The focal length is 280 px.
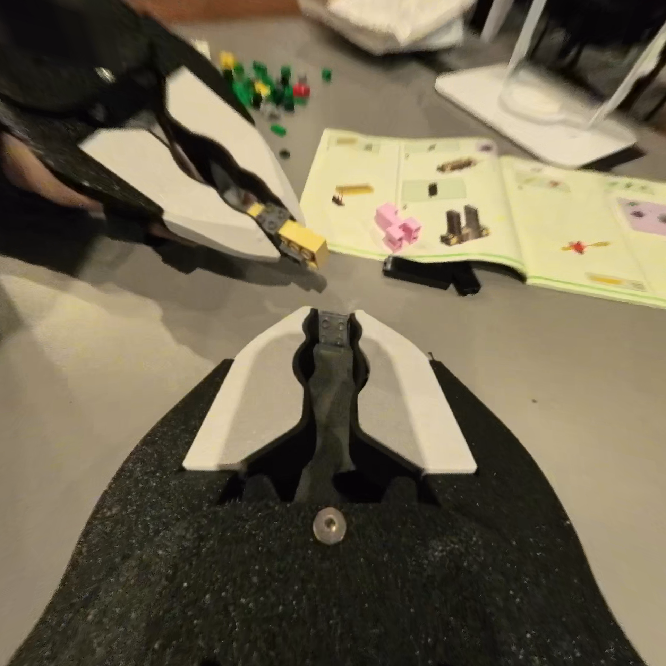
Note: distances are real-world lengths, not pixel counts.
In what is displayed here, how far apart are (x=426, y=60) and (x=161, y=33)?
45.6 centimetres

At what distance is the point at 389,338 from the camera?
0.105 meters

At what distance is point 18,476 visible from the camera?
0.437 feet

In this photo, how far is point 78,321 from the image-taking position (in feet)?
0.575

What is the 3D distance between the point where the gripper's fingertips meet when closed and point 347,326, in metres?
0.010

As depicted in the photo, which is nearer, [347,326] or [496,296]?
[347,326]

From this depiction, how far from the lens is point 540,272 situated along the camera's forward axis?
221 mm

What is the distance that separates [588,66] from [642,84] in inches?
70.88

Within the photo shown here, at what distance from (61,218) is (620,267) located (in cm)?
45.0

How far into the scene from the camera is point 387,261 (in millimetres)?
209

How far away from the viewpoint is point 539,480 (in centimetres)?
6.1

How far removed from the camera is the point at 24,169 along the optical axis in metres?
0.149

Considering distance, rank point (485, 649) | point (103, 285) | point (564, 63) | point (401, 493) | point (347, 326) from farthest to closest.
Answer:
point (564, 63), point (103, 285), point (347, 326), point (401, 493), point (485, 649)

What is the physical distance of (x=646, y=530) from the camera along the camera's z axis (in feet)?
0.463

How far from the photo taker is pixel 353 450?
0.075 m

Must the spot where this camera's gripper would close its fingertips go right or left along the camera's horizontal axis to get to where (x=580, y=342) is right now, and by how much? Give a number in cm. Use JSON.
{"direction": "right", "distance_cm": 17.3}

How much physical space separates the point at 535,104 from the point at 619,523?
45.3 cm

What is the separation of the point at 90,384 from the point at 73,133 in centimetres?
12.3

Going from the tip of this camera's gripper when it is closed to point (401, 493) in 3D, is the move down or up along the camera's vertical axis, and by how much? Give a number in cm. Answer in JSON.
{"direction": "down", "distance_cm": 4.3}

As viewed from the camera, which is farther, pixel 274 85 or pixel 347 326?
pixel 274 85

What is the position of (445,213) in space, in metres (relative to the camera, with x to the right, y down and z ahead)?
(0.095, -0.102, 0.237)

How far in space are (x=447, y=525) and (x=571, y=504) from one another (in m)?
0.151

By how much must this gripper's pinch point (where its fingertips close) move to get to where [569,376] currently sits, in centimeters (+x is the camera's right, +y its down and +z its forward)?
(15.4, 3.8, 3.9)

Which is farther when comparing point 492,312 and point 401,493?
point 492,312

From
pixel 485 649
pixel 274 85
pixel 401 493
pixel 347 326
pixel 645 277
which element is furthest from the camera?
pixel 274 85

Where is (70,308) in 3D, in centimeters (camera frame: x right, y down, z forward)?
(-16.8, -1.6, 17.9)

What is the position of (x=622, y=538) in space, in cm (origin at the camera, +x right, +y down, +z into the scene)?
(14.3, 10.2, 13.9)
